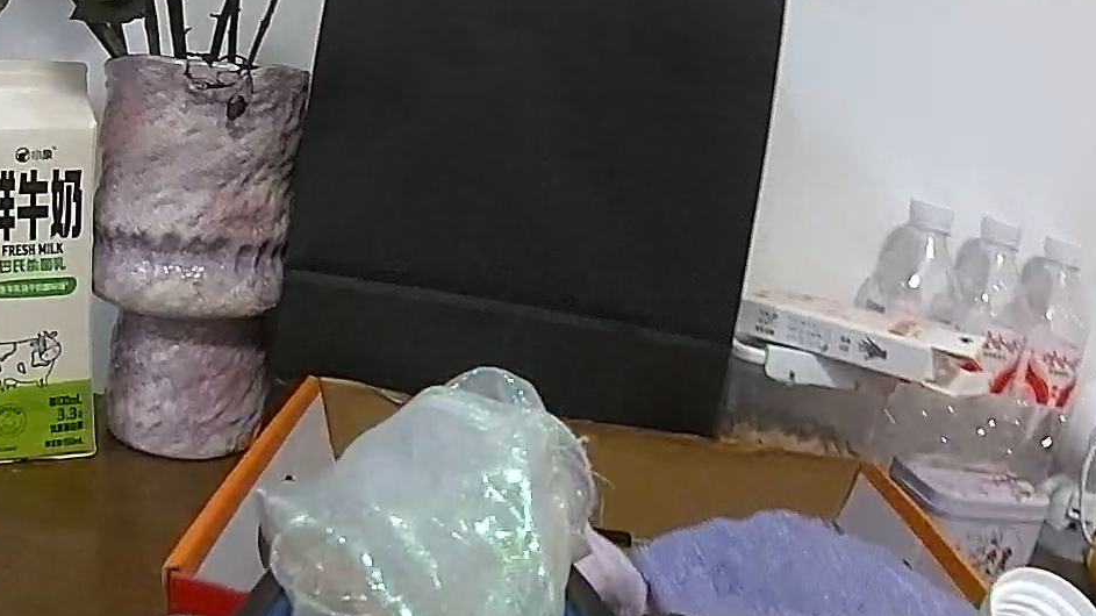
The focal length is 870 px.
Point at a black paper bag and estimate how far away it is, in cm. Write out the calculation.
Position in the image: (530, 165)
Endpoints: (300, 144), (754, 209)
Apparent size = √((754 − 300)² + (209 − 144)²) = 459 px
True size ≈ 24.8 cm
Distance from the camera = focal length × true size / apparent size = 870 × 24.8 / 459 = 47.0 cm
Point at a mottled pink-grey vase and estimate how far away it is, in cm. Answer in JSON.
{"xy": [200, 144], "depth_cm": 44.9}
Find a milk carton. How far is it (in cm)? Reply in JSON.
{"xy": [33, 123], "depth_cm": 42.7}
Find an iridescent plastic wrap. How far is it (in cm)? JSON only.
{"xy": [427, 559], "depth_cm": 12.3}
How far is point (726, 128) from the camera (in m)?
0.423
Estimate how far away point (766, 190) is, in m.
0.543
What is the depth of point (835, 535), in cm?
33.2
